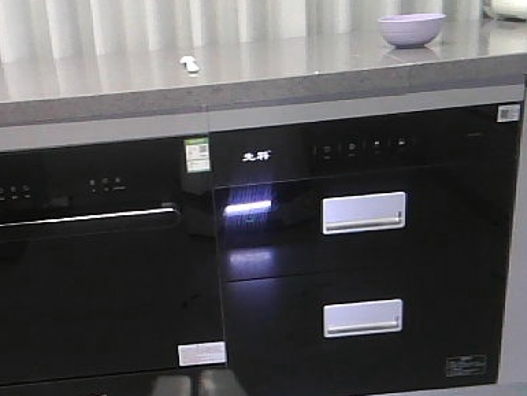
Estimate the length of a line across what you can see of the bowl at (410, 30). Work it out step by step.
Physical size: about 11.3 cm
Edge pixels: (381, 30), (440, 30)
Size in the image = 440 - 381 = 59 px
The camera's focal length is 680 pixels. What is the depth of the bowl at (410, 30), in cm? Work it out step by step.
Distance = focal length * physical size / size in the image = 680 * 11.3 / 59 = 130.2 cm
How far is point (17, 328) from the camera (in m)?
1.40
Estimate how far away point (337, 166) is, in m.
1.31
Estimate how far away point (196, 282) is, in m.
1.39
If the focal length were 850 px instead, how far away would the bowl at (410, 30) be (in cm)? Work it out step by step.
Distance = focal length * physical size / size in the image = 850 * 11.3 / 59 = 162.8 cm
